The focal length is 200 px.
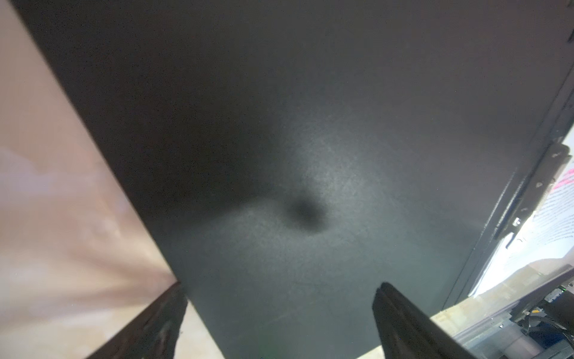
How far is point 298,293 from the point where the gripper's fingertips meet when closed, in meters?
0.03

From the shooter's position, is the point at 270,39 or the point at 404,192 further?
the point at 404,192

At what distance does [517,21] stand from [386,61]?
67mm

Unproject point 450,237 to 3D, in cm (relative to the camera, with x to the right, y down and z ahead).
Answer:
(13.5, 4.3, 15.9)

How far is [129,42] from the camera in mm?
49

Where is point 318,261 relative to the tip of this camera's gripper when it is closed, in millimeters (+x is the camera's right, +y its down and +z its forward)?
(23, -7, 22)

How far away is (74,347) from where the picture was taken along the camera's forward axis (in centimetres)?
8.6

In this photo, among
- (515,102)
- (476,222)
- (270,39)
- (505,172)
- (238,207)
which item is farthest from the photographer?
(476,222)

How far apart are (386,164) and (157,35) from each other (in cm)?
9.9

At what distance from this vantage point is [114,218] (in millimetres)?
67

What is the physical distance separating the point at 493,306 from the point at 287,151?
0.49 meters

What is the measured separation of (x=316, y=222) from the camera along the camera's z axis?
0.10 m

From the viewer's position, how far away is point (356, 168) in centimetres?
9.3

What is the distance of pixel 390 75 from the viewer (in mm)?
77

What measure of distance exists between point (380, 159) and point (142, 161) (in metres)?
0.10

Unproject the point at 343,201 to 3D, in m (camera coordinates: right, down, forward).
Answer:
(0.032, 0.010, 0.100)

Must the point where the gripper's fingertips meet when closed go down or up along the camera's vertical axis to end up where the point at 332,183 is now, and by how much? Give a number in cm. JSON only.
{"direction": "up", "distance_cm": 4.9}

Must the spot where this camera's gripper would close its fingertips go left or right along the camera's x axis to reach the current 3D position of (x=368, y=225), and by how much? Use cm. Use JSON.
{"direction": "right", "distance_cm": 5.2}

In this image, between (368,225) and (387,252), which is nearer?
(368,225)

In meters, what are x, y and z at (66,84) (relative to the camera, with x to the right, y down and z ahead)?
(-0.052, -0.022, 0.049)

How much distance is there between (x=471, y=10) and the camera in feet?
0.25

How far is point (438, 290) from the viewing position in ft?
0.67

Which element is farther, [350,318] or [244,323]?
[350,318]

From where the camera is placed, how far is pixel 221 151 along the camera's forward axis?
0.07 meters

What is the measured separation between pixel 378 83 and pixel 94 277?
0.13 meters

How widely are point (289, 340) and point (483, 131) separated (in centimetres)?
17.5

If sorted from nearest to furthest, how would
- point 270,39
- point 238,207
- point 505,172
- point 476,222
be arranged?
point 270,39
point 238,207
point 505,172
point 476,222
